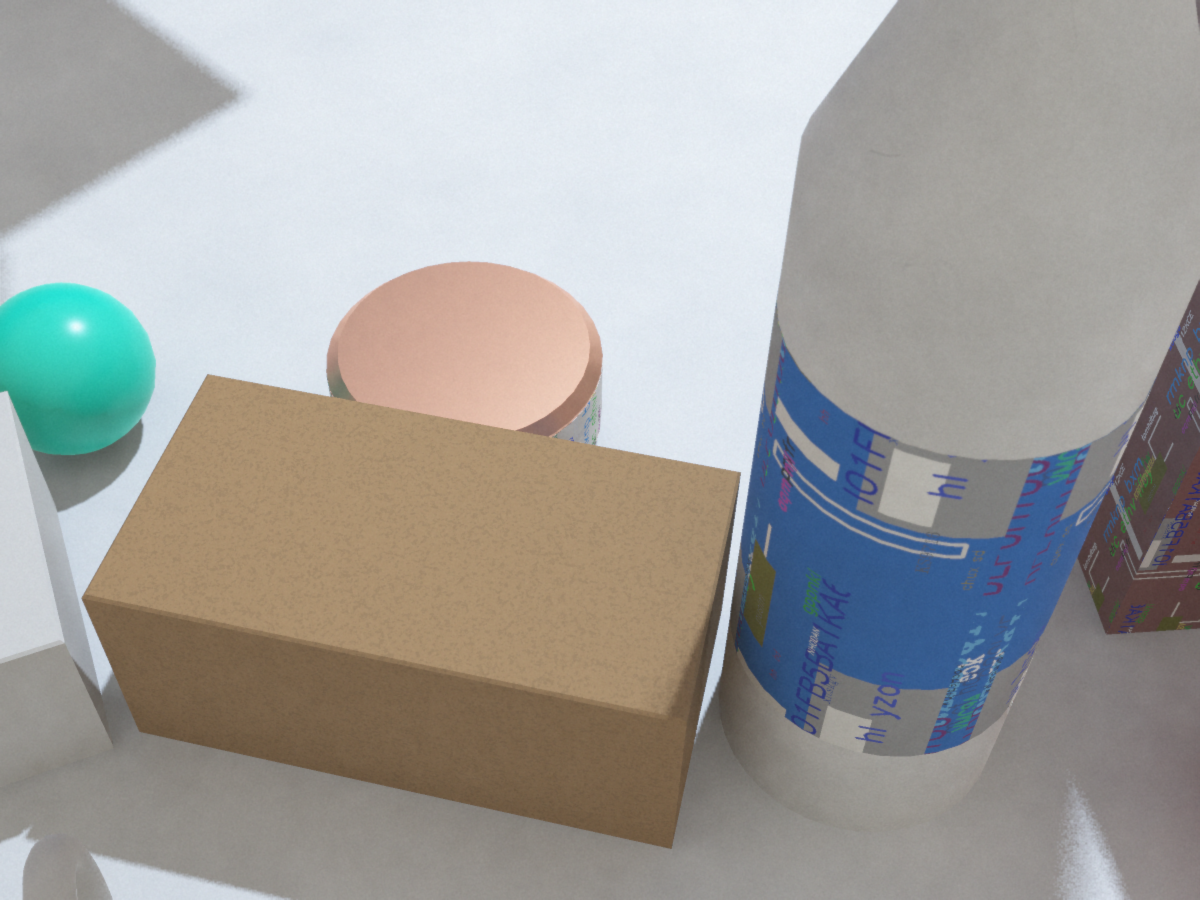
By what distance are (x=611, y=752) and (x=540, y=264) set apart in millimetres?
226

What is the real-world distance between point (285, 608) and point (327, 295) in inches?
7.45

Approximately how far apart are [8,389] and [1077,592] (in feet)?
1.049

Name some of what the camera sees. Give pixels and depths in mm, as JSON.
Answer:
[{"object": "can", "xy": [474, 350], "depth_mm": 446}, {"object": "box", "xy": [423, 604], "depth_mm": 349}]

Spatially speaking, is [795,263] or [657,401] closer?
[795,263]

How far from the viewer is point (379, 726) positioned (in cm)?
36.4

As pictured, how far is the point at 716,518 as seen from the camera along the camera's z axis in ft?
1.207

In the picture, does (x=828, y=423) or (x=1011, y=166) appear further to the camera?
(x=828, y=423)

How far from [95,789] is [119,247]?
218 mm

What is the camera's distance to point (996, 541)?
0.288 m

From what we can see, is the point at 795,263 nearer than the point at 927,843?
Yes

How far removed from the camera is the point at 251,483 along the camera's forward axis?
373mm

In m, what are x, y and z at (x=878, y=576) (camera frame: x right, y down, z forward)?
(0.058, 0.026, 0.302)

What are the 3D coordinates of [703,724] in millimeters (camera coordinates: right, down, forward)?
(29, 76, 403)

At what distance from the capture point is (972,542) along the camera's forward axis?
28.8 cm

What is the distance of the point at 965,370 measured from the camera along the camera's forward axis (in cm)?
25.3

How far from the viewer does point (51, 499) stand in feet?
1.445

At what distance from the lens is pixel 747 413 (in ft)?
1.571
